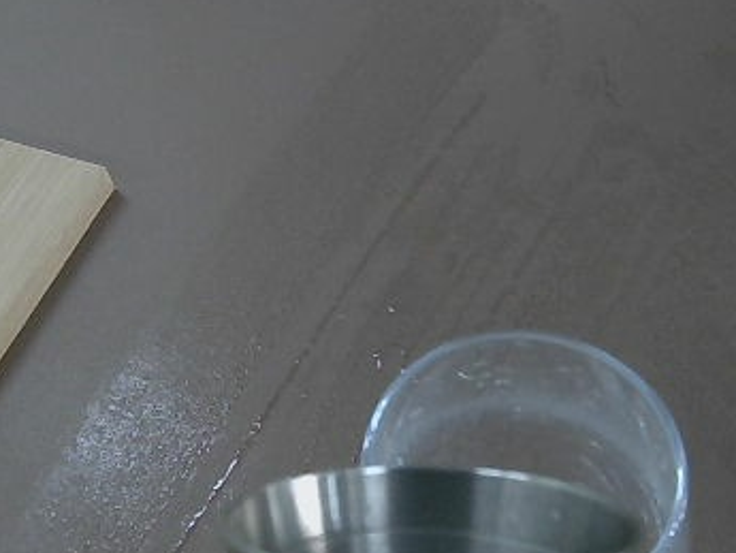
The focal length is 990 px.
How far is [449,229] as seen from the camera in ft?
1.550

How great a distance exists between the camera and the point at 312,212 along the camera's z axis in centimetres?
48.7

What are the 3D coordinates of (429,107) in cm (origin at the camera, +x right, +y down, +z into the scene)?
(3.2, -8.7, 52.0)

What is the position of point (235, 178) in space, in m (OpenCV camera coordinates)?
(-0.067, -0.050, 0.505)

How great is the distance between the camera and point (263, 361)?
1.442ft

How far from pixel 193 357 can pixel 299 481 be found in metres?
0.269

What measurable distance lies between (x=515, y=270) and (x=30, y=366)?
0.227 metres

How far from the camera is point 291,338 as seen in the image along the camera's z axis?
1.462ft

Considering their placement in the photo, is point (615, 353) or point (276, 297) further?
point (276, 297)

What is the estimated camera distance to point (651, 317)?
1.424 ft

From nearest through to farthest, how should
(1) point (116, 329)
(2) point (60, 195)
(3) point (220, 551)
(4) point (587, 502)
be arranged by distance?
(4) point (587, 502)
(3) point (220, 551)
(1) point (116, 329)
(2) point (60, 195)

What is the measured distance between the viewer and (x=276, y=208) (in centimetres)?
49.1

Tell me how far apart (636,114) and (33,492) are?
1.104ft

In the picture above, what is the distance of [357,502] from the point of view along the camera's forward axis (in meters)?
0.186

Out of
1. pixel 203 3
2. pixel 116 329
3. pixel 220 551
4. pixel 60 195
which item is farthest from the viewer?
pixel 203 3

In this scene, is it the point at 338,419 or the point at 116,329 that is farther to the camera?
the point at 116,329

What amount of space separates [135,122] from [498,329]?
0.764 feet

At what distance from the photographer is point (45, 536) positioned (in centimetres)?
40.0

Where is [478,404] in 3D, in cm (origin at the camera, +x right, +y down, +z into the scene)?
(2.5, 2.9, 22.4)

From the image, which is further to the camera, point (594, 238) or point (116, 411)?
point (594, 238)

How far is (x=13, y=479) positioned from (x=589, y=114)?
32.4 centimetres

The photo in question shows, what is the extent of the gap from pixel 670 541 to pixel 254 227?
327 mm

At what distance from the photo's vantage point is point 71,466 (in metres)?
0.419
